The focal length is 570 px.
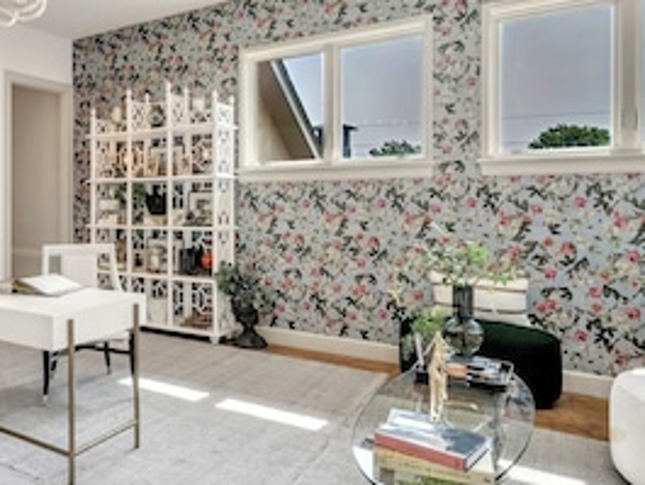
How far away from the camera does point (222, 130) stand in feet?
15.3

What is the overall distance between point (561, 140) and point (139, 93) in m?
3.36

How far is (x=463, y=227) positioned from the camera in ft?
14.1

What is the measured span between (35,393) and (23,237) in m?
3.10

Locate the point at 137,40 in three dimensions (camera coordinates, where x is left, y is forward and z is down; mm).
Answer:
(1777, 5081, -1951)

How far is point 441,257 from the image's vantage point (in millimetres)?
4301

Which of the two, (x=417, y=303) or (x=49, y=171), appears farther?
(x=49, y=171)

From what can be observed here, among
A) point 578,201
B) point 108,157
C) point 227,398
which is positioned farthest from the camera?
point 108,157

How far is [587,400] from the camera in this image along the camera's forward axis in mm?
4034

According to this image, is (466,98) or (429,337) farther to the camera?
(466,98)

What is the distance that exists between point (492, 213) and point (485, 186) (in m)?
0.18

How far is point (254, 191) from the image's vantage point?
4861 mm

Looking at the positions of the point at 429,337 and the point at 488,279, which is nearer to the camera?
the point at 429,337

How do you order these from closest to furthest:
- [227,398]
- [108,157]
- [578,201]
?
1. [227,398]
2. [578,201]
3. [108,157]

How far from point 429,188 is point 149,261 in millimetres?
2345

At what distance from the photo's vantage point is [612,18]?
4.11 metres

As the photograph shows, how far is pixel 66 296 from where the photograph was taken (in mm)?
2559

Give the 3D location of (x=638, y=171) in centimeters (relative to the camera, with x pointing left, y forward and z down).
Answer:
(-171, 401, -44)

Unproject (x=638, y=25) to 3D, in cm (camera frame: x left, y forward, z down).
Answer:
(-176, 405, -132)

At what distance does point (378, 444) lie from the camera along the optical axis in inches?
76.6

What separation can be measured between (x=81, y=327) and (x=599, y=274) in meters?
3.15

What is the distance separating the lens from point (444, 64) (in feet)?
14.1

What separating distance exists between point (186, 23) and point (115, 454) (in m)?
3.83
